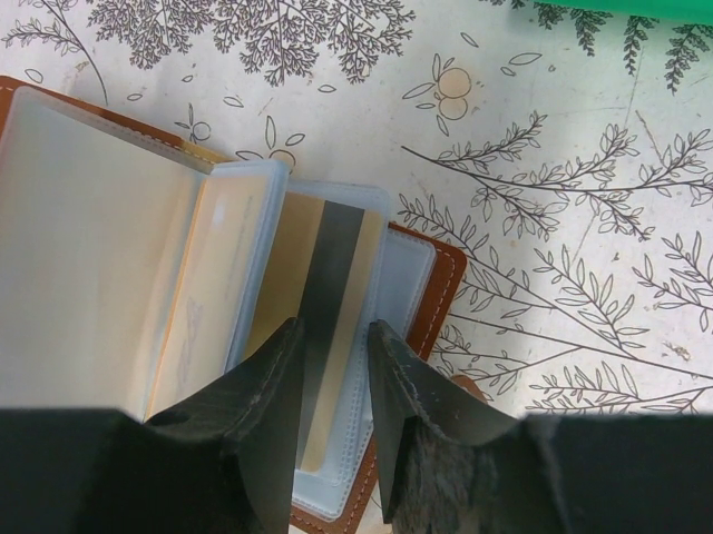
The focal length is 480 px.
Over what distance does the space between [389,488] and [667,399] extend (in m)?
0.097

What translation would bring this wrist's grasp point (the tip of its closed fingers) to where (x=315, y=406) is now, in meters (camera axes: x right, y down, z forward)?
(-0.007, 0.024, 0.003)

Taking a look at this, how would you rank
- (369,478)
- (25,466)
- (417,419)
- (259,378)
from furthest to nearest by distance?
(369,478) > (259,378) > (417,419) > (25,466)

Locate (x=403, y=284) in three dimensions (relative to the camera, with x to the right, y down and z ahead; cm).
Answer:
(1.5, 0.5, 15.3)

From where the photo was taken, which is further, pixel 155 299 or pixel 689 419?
pixel 155 299

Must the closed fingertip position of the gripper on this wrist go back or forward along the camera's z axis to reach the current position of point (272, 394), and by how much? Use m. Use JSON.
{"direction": "back", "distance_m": 0.062}

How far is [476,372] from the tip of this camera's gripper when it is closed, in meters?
0.046

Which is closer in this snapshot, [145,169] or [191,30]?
[145,169]

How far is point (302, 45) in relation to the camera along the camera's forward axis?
16.0 cm

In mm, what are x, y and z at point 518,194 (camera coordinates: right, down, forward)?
(49, -22, 149)

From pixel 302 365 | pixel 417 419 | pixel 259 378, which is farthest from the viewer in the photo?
pixel 302 365

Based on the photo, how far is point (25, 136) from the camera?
0.127 m

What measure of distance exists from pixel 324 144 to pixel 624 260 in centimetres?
9.9

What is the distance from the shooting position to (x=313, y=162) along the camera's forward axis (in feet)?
0.522

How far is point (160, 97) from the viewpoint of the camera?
0.168m

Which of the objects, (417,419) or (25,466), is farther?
(417,419)

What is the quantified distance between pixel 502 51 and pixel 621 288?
0.263 ft

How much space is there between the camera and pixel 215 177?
0.141 m

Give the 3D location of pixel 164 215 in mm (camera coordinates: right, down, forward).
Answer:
(-58, -16, 144)

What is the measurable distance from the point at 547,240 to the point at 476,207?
2.4 centimetres

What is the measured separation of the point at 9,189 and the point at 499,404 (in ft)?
0.506

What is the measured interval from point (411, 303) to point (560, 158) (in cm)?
6.3

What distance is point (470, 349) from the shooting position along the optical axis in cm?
15.2

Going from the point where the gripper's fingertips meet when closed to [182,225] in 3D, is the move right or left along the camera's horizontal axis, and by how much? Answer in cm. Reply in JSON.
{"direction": "left", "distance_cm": 4.7}

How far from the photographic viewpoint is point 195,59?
0.543 feet

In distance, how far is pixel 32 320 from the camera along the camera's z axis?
0.444 ft

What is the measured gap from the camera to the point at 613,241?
0.145 metres
